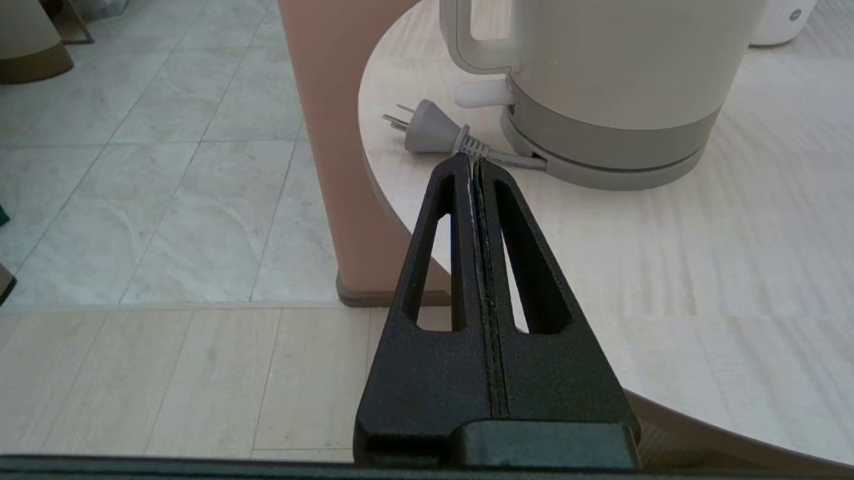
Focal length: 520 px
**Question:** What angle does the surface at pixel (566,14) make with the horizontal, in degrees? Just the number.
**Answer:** 86

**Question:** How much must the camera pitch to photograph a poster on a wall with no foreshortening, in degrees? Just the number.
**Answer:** 49

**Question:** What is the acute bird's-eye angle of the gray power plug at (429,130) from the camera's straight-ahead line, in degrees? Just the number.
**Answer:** 81

